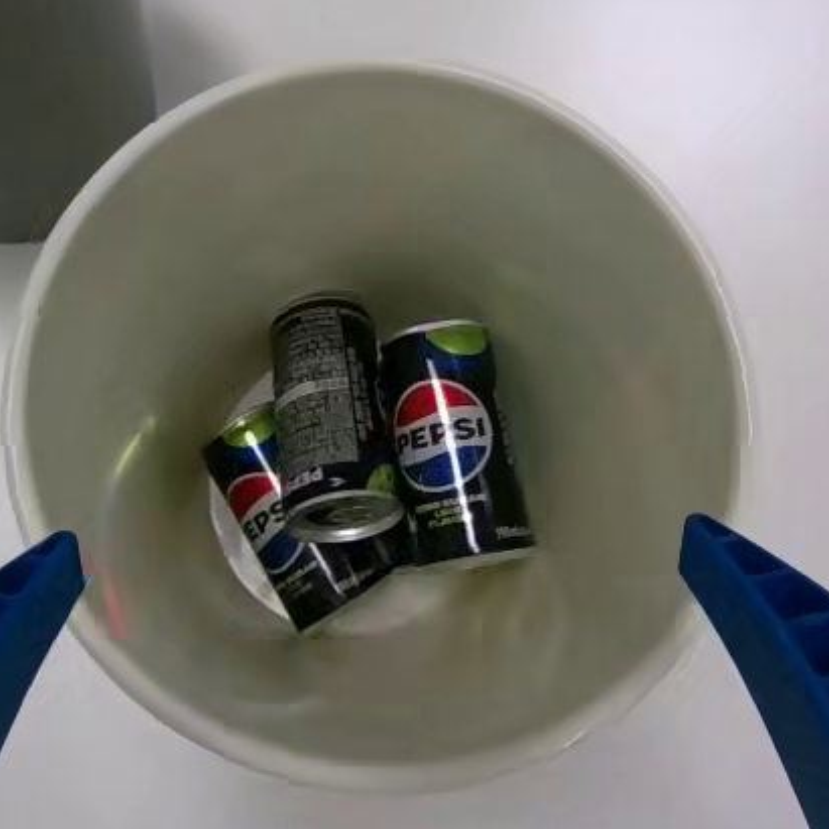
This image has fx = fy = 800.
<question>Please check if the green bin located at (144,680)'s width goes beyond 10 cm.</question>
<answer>yes</answer>
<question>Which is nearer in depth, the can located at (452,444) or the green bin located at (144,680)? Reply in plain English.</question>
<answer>Between the can located at (452,444) and the green bin located at (144,680), the one more in the foreground is the green bin.</answer>
